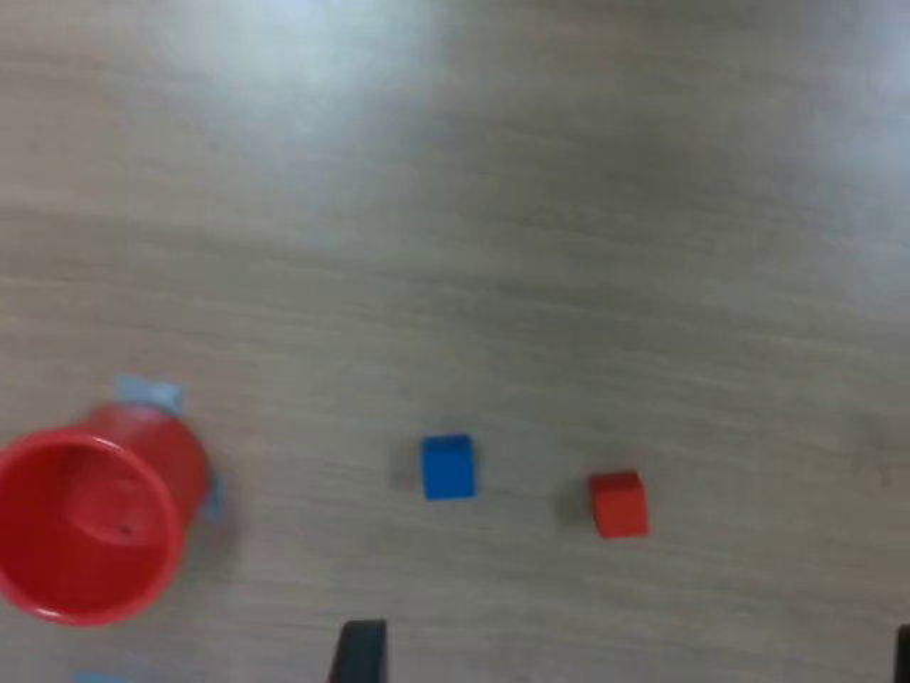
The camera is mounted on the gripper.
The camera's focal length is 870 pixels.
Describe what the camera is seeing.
A red cup with light blue pieces at its base sits on a wood-grain surface near a blue cube and a red cube, with dark gripper tips at the bottom edge.

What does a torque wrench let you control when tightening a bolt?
The tightening torque applied

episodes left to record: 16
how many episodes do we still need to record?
There are 16 episodes left to record.

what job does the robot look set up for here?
Probably picking up the small cubes, perhaps to put them in the cup.

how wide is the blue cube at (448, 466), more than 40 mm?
No

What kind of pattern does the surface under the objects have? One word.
Woodgrain

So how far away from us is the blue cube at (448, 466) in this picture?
435 mm

